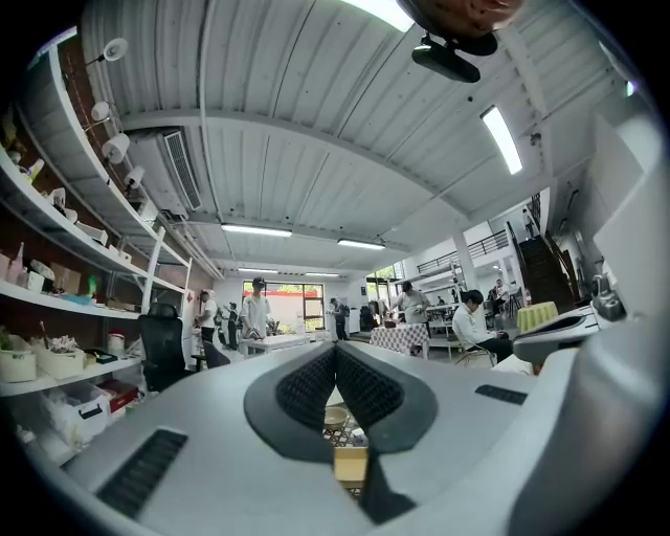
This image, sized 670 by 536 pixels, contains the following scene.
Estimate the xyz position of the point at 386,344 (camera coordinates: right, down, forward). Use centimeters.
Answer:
(98.9, 141.0, 257.3)

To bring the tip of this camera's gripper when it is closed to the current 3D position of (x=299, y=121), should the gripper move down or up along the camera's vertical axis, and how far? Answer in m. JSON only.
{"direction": "up", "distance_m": 1.542}

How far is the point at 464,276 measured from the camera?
291.5 centimetres

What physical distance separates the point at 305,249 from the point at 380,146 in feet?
10.207

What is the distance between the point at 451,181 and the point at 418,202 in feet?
2.250

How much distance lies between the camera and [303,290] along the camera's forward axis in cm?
533.4

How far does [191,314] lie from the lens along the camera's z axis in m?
2.154

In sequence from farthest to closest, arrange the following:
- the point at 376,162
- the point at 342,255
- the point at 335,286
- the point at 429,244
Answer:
the point at 335,286 > the point at 342,255 > the point at 429,244 > the point at 376,162

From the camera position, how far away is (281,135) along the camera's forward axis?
1.227 metres

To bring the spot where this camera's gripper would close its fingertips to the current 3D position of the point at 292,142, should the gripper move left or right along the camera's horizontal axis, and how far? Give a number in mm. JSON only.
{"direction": "left", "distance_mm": 454}

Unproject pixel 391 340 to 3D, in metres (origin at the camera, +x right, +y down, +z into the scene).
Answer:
(1.038, 1.302, 2.515)

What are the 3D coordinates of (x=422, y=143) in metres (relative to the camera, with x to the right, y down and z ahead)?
(1.118, -1.509, 1.497)

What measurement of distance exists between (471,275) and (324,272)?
409.1 centimetres

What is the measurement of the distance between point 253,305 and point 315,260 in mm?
3027

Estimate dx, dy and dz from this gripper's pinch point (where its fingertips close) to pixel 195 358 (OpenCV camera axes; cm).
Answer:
(-138.2, 88.0, 105.2)

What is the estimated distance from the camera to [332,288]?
5.406 metres

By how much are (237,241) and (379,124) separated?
3671 millimetres

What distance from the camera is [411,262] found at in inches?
231.74

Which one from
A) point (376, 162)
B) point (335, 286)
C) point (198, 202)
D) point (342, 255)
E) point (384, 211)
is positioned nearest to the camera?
point (376, 162)

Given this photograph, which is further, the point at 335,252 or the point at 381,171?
the point at 335,252

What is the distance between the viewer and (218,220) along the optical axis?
2391mm

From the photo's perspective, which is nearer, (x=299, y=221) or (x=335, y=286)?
(x=299, y=221)

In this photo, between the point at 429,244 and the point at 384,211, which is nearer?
the point at 384,211

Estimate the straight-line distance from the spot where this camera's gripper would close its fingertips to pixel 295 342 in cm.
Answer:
211.9

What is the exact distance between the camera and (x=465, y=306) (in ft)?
4.866

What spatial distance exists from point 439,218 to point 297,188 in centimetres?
291.5

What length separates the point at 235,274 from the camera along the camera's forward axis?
4.963 m
